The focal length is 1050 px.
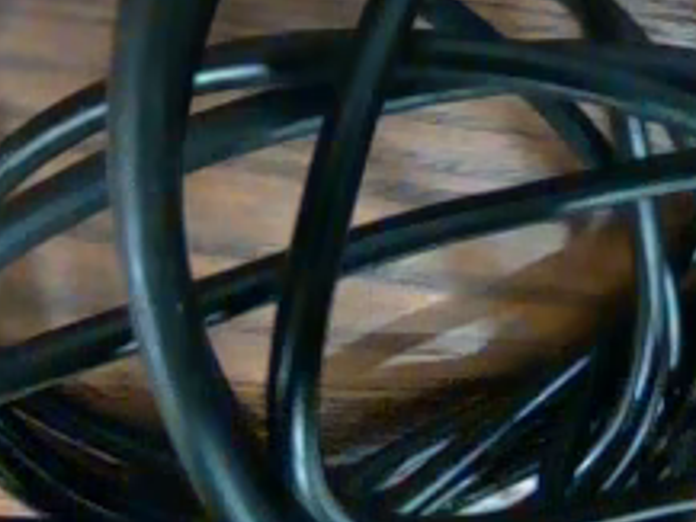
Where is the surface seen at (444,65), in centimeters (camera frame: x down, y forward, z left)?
(-1.6, 8.5, -0.8)

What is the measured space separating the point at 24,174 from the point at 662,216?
6.9cm

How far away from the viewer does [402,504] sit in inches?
5.26

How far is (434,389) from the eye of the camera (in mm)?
136

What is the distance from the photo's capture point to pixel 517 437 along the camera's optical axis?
133 millimetres

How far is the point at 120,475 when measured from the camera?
131 millimetres

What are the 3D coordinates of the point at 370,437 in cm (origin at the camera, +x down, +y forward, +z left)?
(2.3, 13.9, -0.4)

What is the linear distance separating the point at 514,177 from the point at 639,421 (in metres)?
0.034

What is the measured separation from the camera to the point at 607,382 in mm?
130

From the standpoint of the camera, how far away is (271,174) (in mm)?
118

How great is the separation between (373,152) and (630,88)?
3.9 centimetres

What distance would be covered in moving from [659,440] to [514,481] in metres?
0.020

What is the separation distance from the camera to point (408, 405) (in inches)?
5.40

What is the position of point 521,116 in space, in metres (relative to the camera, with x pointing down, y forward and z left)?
(-0.016, 0.115, -0.020)

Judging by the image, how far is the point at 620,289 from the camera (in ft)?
0.423

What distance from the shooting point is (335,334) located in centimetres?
13.1

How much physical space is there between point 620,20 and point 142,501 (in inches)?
3.08
